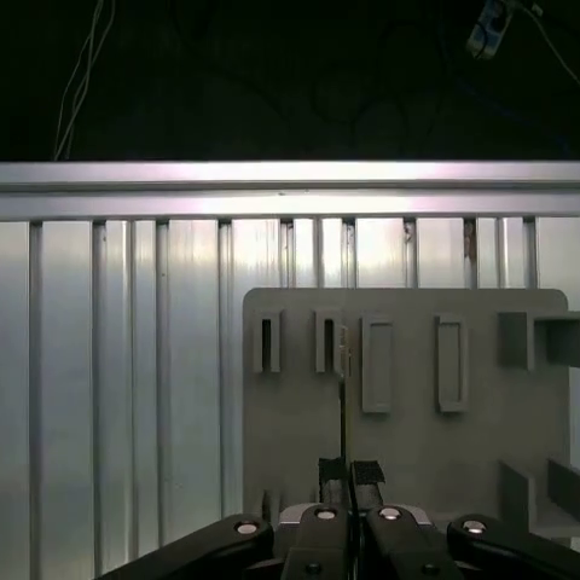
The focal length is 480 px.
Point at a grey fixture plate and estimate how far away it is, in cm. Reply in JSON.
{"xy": [415, 435], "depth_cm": 29.8}
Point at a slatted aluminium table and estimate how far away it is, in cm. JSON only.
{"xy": [76, 364], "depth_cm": 29.9}
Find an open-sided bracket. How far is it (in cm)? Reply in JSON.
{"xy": [547, 337], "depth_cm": 30.2}
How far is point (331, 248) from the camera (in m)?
0.309
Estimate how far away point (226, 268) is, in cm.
30.9
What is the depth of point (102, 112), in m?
1.139
